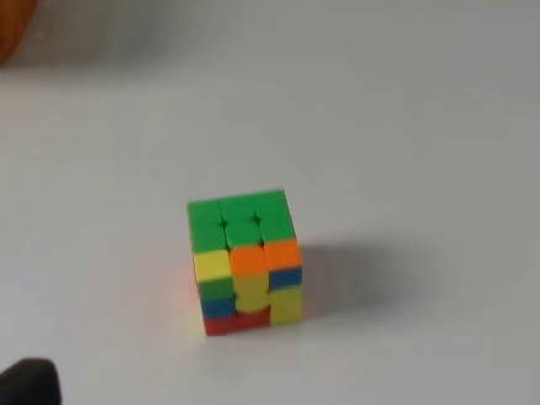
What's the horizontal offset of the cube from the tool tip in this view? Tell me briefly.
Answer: 1.4 in left, more or less.
